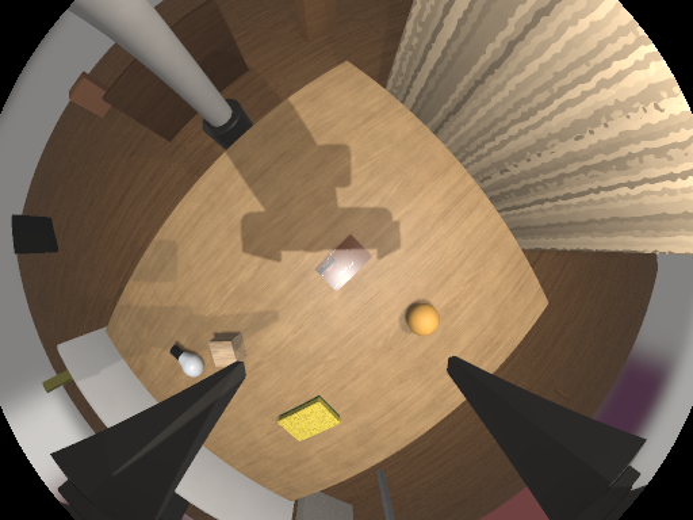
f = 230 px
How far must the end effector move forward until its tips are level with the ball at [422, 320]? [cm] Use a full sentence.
Looking down the gripper's axis, the fingertips are behind the ball at [422, 320] by 24.1 centimeters.
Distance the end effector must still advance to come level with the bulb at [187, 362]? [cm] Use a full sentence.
The remaining forward travel before the fingers are even with the bulb at [187, 362] is 24.2 centimeters.
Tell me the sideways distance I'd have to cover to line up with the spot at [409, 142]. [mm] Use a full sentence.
With respect to the gripper tips, the lateral displacement of the spot at [409, 142] is 122 millimeters right.
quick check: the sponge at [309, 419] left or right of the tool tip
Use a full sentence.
For alignment with the sponge at [309, 419], the direction of travel is left.
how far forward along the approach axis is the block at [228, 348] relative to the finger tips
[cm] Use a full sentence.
Counting only the direction the gripper points, the block at [228, 348] is ahead of the jaw tips by 23.8 centimeters.
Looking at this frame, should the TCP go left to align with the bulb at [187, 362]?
yes
